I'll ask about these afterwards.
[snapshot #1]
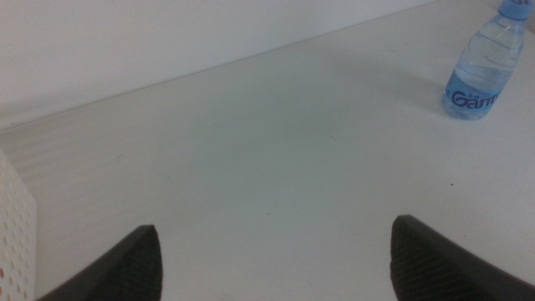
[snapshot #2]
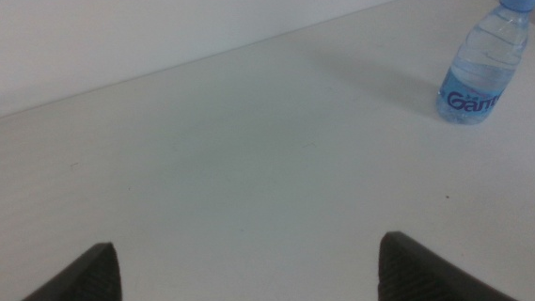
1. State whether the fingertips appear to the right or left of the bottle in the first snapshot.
Left
